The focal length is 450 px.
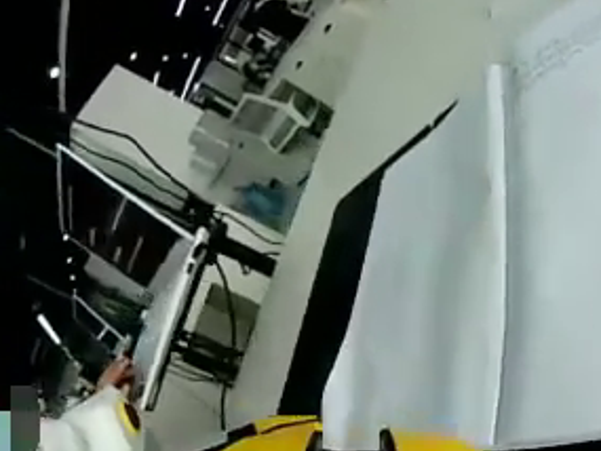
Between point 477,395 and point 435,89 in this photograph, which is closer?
point 477,395

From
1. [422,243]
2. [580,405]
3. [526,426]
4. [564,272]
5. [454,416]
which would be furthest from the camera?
[422,243]

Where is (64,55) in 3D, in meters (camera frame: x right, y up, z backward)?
(-2.209, 1.564, -3.491)

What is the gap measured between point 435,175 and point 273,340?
0.302 meters

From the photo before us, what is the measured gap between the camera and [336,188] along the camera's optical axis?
617 mm

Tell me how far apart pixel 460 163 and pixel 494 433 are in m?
0.212

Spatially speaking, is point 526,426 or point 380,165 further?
point 380,165

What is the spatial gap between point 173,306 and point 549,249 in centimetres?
48.0

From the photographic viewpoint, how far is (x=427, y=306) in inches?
11.09

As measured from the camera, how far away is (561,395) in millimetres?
151

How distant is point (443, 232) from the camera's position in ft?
1.003

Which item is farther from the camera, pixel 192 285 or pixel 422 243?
pixel 192 285

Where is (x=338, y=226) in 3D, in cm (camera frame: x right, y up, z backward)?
(4.5, -0.1, -53.2)

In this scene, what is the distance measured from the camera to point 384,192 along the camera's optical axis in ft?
1.474

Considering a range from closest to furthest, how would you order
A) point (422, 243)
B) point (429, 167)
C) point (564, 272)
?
point (564, 272)
point (422, 243)
point (429, 167)

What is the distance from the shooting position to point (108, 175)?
22.79 inches

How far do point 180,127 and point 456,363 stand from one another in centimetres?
473.4

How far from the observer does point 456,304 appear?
0.253 meters

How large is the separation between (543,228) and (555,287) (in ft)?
0.125

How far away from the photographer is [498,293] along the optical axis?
21.9 centimetres

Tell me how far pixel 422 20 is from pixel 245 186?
3.711 meters

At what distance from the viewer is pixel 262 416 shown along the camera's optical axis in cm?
45.9

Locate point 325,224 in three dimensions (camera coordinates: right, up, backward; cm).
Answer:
(3.3, 0.1, -57.8)
